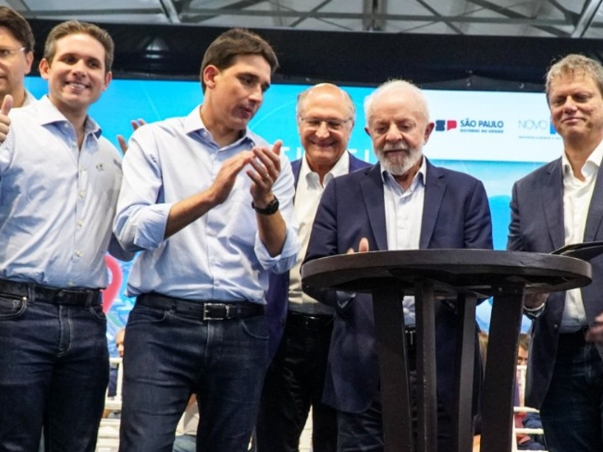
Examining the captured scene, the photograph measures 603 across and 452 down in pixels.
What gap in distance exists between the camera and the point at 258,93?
2.75 meters

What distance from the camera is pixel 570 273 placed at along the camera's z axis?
195cm

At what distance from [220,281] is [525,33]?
31.5 ft

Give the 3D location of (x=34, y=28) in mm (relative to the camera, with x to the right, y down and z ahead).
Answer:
(-1892, -1407, 8335)

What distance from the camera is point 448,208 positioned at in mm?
2697

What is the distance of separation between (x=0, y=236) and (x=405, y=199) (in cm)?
94

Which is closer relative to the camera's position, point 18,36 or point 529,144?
point 18,36

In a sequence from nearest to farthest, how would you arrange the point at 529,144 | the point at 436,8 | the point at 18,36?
the point at 18,36
the point at 529,144
the point at 436,8

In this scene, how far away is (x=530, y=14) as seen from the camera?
433 inches

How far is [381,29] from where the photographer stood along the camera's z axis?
12.2 metres

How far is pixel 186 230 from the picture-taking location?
8.63 feet

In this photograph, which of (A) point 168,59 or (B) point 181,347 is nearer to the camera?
(B) point 181,347

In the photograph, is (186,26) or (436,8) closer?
(186,26)

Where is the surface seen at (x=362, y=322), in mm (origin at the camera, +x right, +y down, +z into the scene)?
(140, 220, 2592)

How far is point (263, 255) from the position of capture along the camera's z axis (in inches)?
103

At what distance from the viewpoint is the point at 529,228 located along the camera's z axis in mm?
2648

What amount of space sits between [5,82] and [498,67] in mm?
5656

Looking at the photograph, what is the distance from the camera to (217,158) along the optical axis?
2795 millimetres

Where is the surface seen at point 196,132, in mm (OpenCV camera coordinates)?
(-252, -225, 2791)

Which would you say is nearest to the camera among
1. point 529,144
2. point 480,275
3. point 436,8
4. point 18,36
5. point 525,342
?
point 480,275

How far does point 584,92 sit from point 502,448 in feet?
3.12

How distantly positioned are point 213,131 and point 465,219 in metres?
0.65

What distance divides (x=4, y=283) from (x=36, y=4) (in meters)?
8.57
